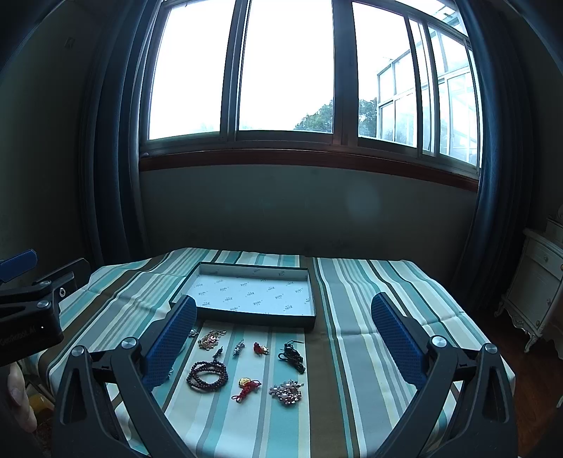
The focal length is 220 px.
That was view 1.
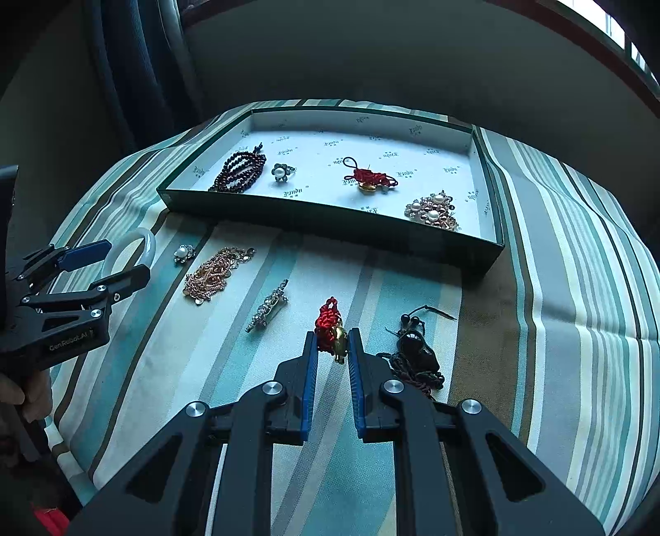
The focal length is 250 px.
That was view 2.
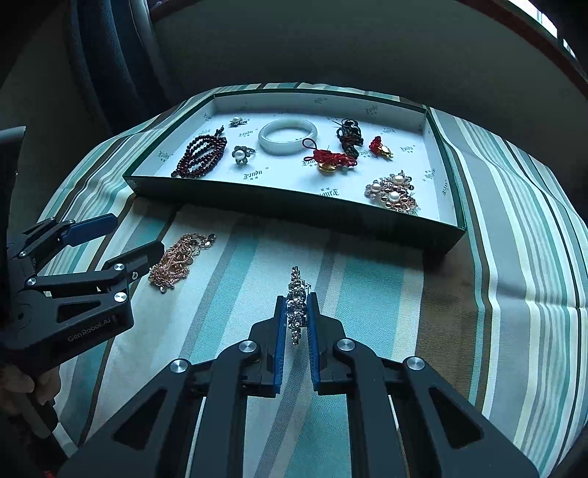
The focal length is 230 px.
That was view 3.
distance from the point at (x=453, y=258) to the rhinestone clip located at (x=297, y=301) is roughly 13.0cm
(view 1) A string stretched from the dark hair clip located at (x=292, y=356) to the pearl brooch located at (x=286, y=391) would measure 8.1cm.
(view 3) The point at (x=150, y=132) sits 31.8cm from the camera.
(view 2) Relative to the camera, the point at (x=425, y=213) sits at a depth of 19.6cm.
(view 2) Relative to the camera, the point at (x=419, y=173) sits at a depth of 24.7cm.
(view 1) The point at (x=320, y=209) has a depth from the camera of 98.2cm.
